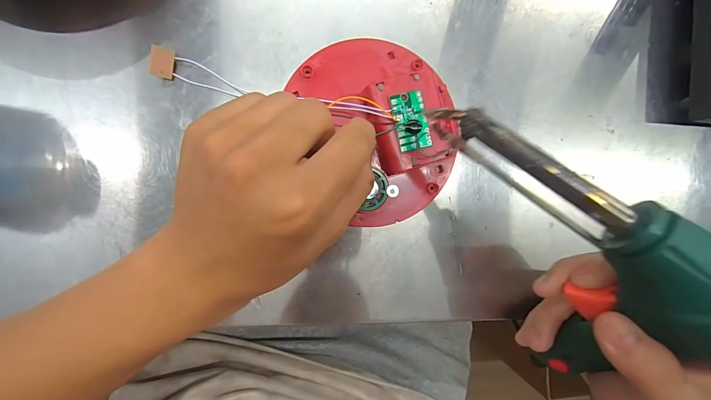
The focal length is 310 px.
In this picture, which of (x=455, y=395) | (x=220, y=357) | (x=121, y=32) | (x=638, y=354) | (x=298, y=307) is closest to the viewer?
(x=638, y=354)

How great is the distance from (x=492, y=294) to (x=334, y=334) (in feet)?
0.558

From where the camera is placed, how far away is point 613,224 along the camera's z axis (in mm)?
135

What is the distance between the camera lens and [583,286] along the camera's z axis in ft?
0.560

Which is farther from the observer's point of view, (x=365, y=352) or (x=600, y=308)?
(x=365, y=352)

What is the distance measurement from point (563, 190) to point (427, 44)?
14.0cm

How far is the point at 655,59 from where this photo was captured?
10.62 inches

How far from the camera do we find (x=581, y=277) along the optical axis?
0.566ft

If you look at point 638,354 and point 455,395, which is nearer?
point 638,354

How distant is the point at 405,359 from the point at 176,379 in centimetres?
23.4

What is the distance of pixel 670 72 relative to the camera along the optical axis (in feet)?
0.854

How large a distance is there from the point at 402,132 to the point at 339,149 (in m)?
0.070

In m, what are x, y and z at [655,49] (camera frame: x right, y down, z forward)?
(0.261, -0.131, 0.269)

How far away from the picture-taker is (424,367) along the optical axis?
1.233 feet

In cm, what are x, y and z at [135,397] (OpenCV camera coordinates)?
(-19.7, 17.6, 27.6)

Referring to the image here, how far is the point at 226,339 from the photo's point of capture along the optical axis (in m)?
0.313

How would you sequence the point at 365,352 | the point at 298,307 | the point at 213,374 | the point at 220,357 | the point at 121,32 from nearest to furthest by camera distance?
1. the point at 121,32
2. the point at 213,374
3. the point at 220,357
4. the point at 365,352
5. the point at 298,307

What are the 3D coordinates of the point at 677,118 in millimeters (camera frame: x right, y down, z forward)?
(264, -67, 254)

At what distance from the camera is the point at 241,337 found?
31.8 cm

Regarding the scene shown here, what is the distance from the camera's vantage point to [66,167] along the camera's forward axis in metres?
0.308

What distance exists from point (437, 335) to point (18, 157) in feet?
1.494

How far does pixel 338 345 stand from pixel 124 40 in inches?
13.15

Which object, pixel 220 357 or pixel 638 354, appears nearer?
pixel 638 354
